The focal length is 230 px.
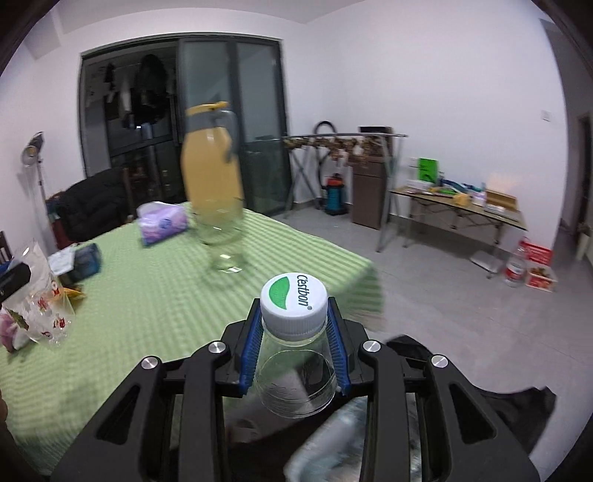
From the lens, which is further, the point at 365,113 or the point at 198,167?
the point at 365,113

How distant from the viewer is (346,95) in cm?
216.6

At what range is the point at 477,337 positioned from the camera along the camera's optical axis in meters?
0.887

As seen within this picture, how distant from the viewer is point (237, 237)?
1.137 ft

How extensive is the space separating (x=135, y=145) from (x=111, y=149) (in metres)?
0.423

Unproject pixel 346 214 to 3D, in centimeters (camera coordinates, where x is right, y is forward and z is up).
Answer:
(61.3, 266.3, 37.5)

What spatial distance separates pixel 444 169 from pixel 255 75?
225.2 centimetres

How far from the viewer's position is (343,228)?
2317 millimetres

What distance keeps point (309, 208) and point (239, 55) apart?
216.0cm

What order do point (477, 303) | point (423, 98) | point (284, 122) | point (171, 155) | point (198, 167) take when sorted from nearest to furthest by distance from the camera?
1. point (198, 167)
2. point (477, 303)
3. point (423, 98)
4. point (284, 122)
5. point (171, 155)

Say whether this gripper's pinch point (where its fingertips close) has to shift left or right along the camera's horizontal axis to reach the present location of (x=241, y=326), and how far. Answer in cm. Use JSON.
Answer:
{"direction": "left", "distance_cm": 2.4}

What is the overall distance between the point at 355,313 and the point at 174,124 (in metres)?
3.555

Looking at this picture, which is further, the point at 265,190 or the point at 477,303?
the point at 265,190

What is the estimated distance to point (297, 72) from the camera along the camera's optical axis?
2.270 m

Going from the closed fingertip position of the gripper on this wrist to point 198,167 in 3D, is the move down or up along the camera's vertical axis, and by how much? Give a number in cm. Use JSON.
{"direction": "up", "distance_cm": 22.0}

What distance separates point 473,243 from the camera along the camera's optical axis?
68.19 inches

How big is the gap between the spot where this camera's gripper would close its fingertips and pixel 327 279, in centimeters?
21.1

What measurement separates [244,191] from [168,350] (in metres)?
2.458

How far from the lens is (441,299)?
1223 mm

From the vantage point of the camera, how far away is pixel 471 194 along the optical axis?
140.0 centimetres

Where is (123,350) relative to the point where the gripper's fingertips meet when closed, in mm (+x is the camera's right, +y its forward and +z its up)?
(-222, 81, -98)

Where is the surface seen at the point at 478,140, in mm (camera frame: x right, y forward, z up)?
(1590, 1335, 919)

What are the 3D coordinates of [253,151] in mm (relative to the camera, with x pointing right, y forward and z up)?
(-474, 2426, 1079)

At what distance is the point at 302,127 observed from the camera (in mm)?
2626

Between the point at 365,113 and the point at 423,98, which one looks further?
the point at 365,113

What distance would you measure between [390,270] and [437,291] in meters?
0.403

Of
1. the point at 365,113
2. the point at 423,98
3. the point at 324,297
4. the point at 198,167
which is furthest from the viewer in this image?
the point at 365,113
